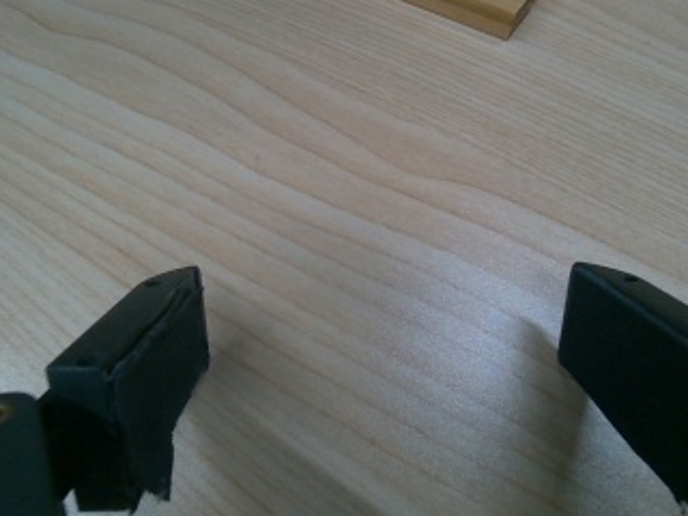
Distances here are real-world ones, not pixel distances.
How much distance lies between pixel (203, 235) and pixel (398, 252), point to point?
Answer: ~5.1 cm
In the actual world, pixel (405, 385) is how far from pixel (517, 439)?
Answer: It's about 2.5 cm.
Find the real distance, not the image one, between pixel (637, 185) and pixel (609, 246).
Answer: The distance is about 2.4 cm.
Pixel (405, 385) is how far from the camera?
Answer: Around 10.2 cm.
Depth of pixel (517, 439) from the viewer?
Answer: That's 9.7 cm.
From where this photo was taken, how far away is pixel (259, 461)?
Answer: I'd say 9.5 cm.
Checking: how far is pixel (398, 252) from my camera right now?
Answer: I'd say 11.8 cm.
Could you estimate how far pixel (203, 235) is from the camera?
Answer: Around 12.1 cm.
